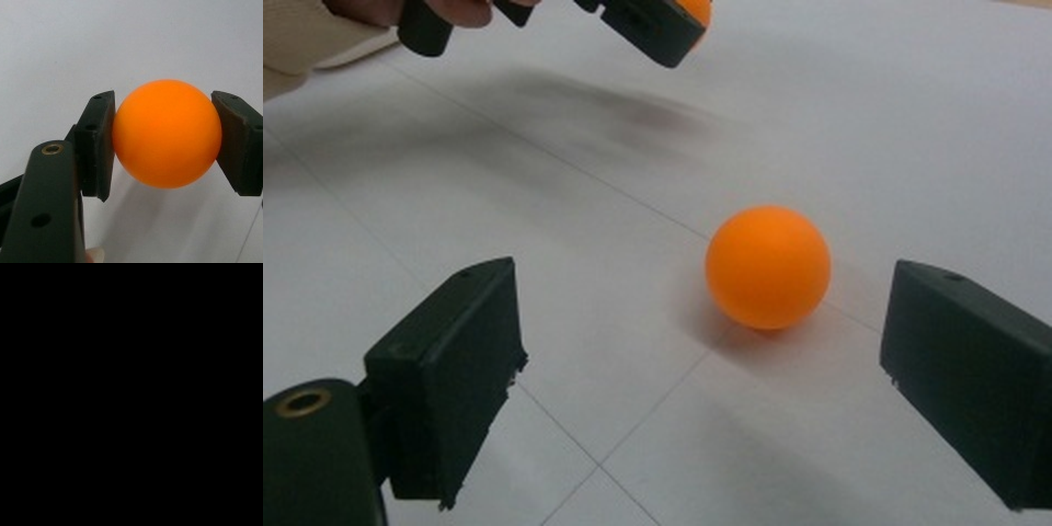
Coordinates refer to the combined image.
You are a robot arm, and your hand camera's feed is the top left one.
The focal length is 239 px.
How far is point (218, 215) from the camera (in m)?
0.131
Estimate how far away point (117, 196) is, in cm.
13.2
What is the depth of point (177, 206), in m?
0.132
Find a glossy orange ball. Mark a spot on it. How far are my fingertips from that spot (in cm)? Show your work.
Where the fingertips would meet: pixel (158, 121), depth ≈ 10.8 cm
Glossy orange ball: pixel (166, 131), depth ≈ 7.7 cm
Ahead = object depth - fingertip depth = 7.7 - 10.8 = -3.1 cm
Right of the fingertips ≈ 0.1 cm
Down from the fingertips ≈ 0.5 cm
Distance = √(ahead² + right² + down²) = √((-3.1)² + 0.1² + 0.5²) = 3.1 cm
